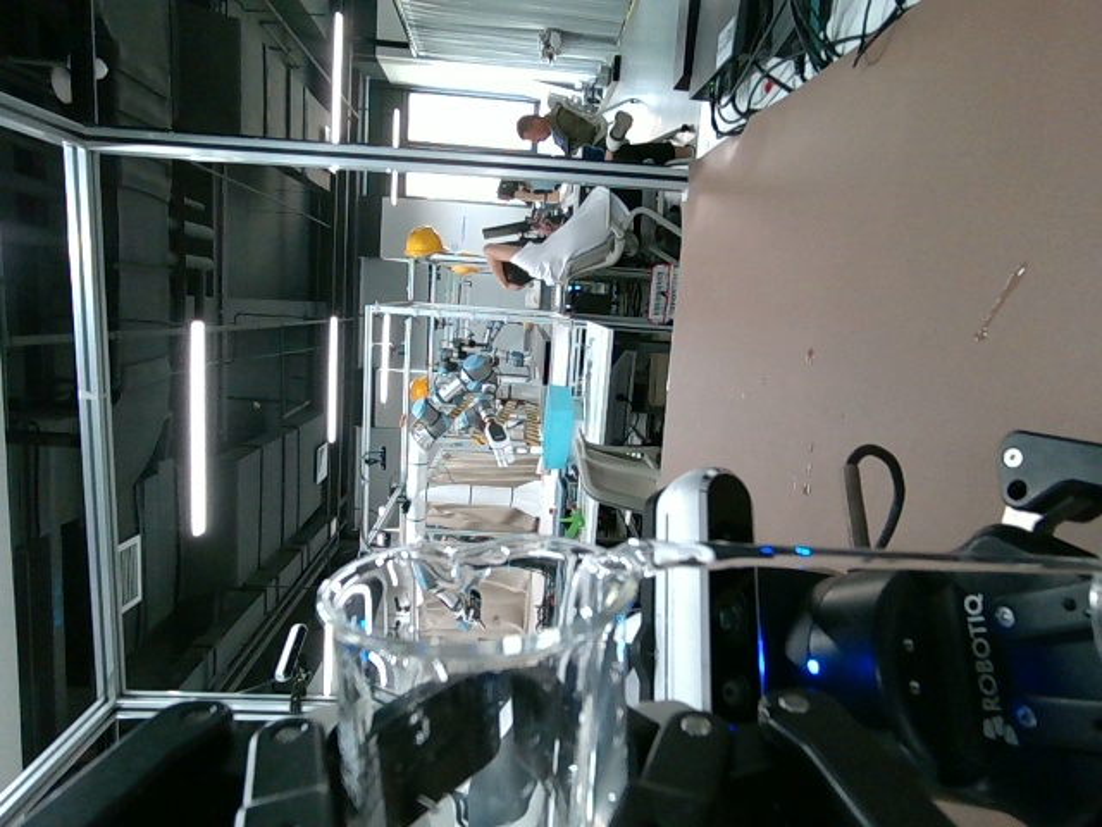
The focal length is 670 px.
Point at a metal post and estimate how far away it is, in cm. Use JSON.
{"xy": [81, 164], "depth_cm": 122.0}
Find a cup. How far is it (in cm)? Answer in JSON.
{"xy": [479, 653], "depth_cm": 9.4}
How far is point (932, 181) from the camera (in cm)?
53.9
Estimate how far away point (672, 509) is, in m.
0.25
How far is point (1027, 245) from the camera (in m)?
0.44
